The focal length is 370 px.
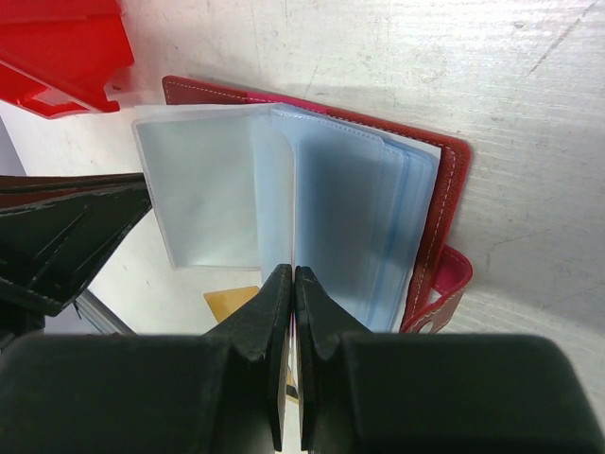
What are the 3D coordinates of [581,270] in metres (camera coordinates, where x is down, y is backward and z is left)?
(0.014, -0.115, -0.088)

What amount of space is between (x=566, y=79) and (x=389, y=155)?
0.183 ft

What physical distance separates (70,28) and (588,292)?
0.870ft

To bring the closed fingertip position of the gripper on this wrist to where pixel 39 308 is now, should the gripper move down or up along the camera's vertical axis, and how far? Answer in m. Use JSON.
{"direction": "down", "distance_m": 0.024}

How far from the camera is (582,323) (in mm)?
121

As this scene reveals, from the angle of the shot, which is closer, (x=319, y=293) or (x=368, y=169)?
(x=319, y=293)

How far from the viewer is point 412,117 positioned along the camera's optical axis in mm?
131

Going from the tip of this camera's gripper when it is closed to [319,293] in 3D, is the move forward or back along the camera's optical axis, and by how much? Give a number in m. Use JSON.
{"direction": "back", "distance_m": 0.040}

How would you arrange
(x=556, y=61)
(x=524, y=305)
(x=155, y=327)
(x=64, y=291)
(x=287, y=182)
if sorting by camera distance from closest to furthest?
(x=556, y=61) → (x=524, y=305) → (x=287, y=182) → (x=64, y=291) → (x=155, y=327)

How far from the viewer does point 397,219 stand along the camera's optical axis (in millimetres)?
145

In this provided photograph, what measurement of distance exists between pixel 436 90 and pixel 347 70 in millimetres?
36

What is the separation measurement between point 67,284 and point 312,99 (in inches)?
6.34

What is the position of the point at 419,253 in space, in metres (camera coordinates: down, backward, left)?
(0.011, -0.146, -0.047)

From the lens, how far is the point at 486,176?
122 millimetres

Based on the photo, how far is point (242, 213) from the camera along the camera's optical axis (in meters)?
0.188

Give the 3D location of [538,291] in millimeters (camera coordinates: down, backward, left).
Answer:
(23, -127, -82)

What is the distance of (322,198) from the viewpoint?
0.530 feet

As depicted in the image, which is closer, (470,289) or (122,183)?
(470,289)

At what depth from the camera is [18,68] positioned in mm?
185

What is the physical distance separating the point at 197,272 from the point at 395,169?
0.701 ft

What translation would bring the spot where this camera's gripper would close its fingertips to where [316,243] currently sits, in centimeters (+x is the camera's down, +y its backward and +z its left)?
(-1.0, -2.5, -1.0)

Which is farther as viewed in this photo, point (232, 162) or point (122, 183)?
point (122, 183)

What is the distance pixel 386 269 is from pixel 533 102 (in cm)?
8.1

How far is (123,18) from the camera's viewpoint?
8.77 inches

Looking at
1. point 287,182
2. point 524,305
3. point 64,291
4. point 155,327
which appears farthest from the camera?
point 155,327

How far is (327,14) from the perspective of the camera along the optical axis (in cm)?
13.6

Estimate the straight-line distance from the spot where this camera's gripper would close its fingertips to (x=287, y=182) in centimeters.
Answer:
4.3
